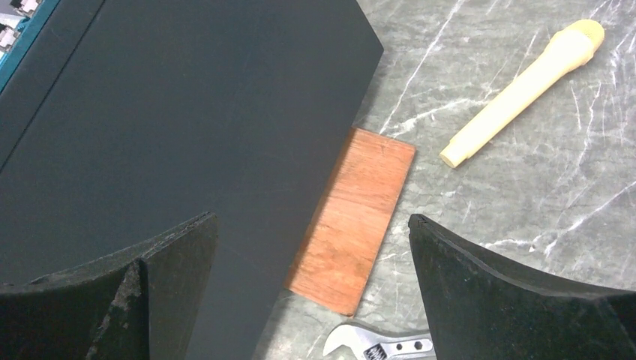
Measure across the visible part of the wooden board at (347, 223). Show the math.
True size: about 22.0 cm
Edges: (318, 303), (381, 135)
Size in pixels = sqrt((381 - 318)^2 + (303 - 135)^2) = 179 px
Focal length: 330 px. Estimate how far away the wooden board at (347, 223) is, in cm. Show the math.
Distance = focal length * true size / size in pixels = 330 * 22.0 / 179 = 40.6 cm
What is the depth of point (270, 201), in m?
0.331
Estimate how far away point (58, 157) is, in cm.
18.9
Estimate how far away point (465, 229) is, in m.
0.386
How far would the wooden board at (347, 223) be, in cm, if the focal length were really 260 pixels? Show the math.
Distance = focal length * true size / size in pixels = 260 * 22.0 / 179 = 32.0 cm
